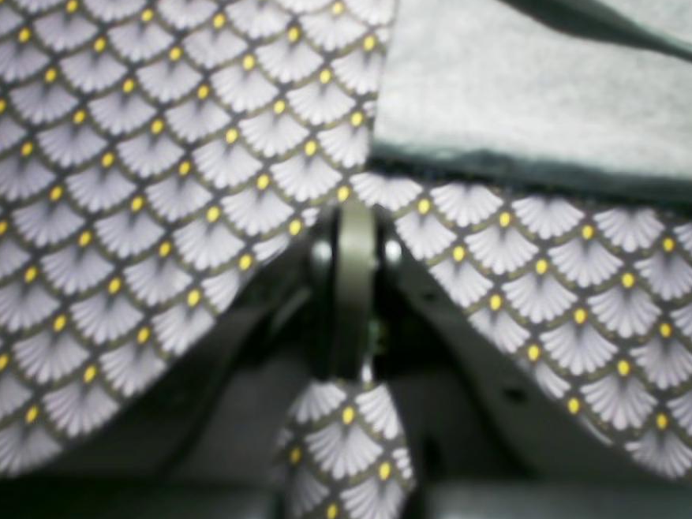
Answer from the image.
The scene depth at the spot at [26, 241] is 19.8cm.
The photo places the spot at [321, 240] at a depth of 9.9cm.
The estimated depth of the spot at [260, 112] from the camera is 20.8cm.
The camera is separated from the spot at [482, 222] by 20.1cm.
